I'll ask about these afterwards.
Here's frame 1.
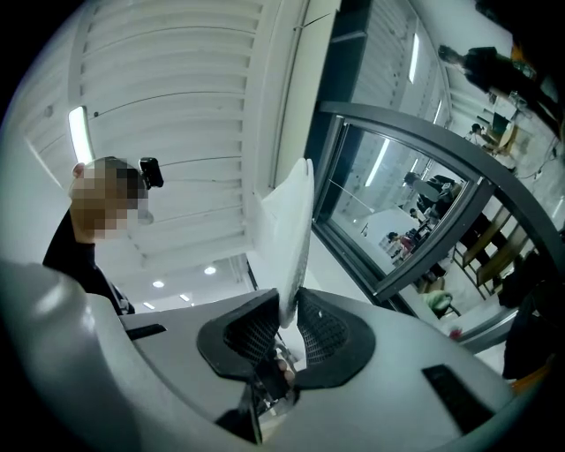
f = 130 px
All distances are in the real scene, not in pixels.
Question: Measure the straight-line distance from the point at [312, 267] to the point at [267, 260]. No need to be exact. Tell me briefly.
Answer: 98 cm or so.

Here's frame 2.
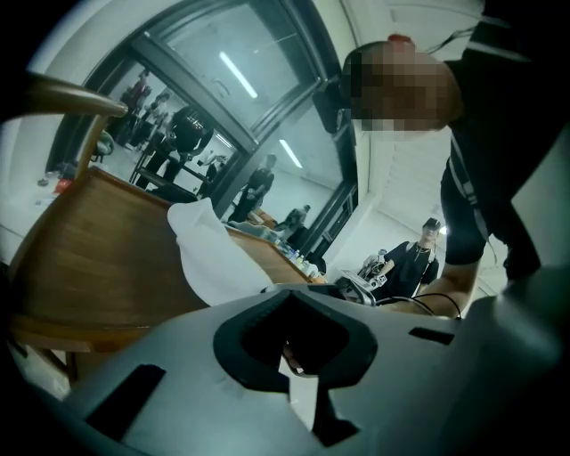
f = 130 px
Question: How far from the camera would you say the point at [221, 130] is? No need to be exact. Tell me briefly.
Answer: Estimated at 60 cm.

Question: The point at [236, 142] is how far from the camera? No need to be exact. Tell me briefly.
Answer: Approximately 66 cm.

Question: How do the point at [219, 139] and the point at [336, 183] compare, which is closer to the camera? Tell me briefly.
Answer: The point at [219, 139] is nearer the lens.

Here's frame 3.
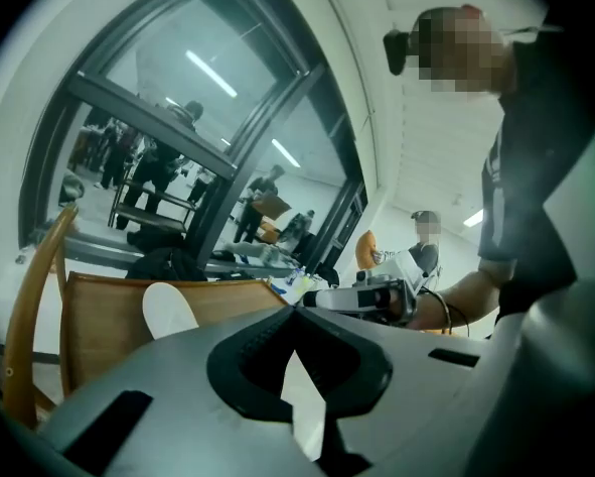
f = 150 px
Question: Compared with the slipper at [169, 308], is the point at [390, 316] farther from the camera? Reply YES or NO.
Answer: NO.

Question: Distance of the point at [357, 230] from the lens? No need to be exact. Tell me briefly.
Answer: Depth: 289 cm.

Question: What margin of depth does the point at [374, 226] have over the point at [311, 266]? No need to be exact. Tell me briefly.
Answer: The gap is 81 cm.

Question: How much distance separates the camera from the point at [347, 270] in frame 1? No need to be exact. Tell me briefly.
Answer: That's 86 cm.

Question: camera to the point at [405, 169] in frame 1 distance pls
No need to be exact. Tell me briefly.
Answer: Close to 55 cm.

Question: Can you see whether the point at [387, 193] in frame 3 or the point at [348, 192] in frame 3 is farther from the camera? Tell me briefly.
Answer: The point at [387, 193] in frame 3.

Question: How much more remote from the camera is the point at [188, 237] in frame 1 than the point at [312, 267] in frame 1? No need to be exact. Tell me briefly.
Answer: Close to 100 cm.

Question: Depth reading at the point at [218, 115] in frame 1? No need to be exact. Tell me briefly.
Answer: I'd estimate 106 cm.

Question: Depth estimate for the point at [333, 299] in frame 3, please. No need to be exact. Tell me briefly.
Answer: Depth: 16 cm.

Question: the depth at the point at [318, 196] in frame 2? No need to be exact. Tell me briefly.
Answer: 207 cm from the camera.

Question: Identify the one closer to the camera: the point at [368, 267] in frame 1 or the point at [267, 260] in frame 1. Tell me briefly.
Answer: The closer one is the point at [368, 267] in frame 1.

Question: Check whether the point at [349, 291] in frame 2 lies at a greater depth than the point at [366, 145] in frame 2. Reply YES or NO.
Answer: NO.

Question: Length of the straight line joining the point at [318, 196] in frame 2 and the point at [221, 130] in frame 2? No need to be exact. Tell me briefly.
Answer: About 170 cm.

